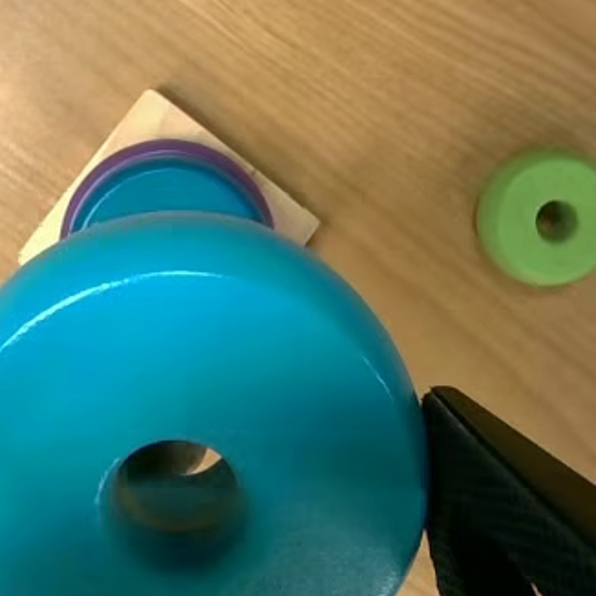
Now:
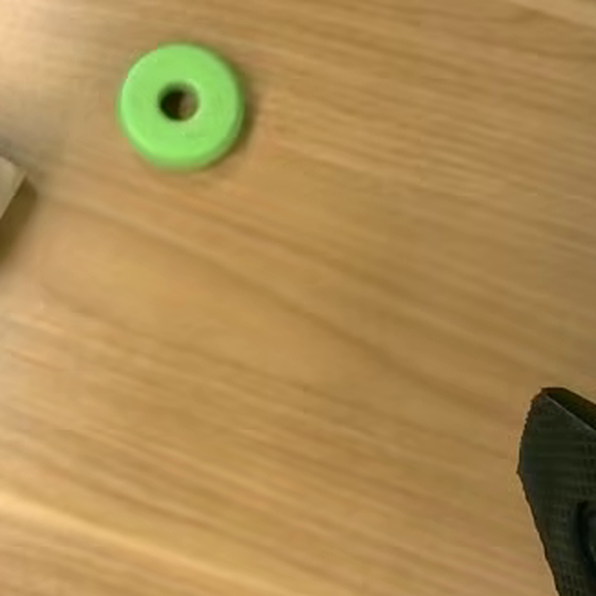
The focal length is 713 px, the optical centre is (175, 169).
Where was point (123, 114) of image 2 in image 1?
[498, 217]
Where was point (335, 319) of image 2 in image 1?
out of view
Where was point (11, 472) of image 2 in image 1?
hidden
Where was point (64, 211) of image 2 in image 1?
[389, 278]
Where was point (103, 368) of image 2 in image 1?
hidden
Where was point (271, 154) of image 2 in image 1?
out of view
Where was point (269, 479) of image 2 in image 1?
hidden
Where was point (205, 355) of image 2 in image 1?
hidden
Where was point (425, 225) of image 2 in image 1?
out of view
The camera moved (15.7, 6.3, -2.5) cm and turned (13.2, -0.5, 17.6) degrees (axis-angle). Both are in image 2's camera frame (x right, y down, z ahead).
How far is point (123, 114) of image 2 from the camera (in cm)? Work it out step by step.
Same point in image 1: (498, 217)
Lens distortion: small
Without the rotation = (498, 217) rotated by (-13.2, 0.5, -17.6) degrees = (539, 279)
Shift in x = 539 - 123 = 416 px
Pixels from centre = 539 - 175 = 364 px
Depth = (focal length × move right - pixels from centre × move ahead) / shift = (713 × 15.7 - 364 × (-2.5)) / 416 = (11194.1 - (-910)) / 416 = 12104.1 / 416 = 29.1 cm
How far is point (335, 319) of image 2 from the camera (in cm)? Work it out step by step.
Same point in image 1: out of view, so can't triangulate
Estimated depth ≈ 29.4 cm
